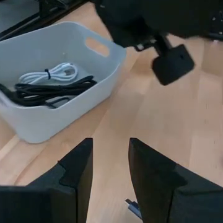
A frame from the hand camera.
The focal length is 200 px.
<question>Lateral offset, tool tip to the bin @ 46,124? Give it in cm.</question>
<answer>Best guess: 6.9 cm left.</answer>
<question>what is distance of the bin @ 46,124 to the camera
Give it in cm.</question>
<answer>The camera is 26.3 cm from the bin @ 46,124.</answer>
